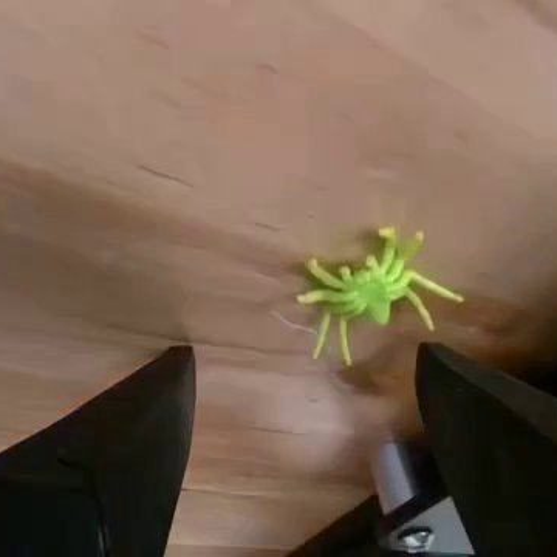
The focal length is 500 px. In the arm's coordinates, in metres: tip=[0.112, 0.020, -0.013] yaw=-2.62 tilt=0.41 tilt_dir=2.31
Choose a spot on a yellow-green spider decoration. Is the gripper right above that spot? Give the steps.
Yellow-green spider decoration: at (367, 294)
Spot straight below the gripper: (312, 356)
Gap right in the picture ≈ 0.009 m
Gap up in the picture ≈ 0.020 m
Picture right, in the arm's axes = (cos(yaw), sin(yaw)) = (cos(-2.62), sin(-2.62)) = (-0.867, -0.498)
Picture up, in the arm's axes = (-sin(yaw), cos(yaw)) = (0.498, -0.867)
Move = gap right × picture right + gap up × picture up = 0.009 × (-0.867, -0.498) + 0.020 × (0.498, -0.867) = (0.002, -0.022) m
Goal = tip + move = (0.112, 0.020) + (0.002, -0.022) = (0.114, -0.002) m
Distance to move = √(0.002² + (-0.022)²) = 0.022 m
Lined up (within 0.02 m)? 0.022 ≥ 0.02, so no
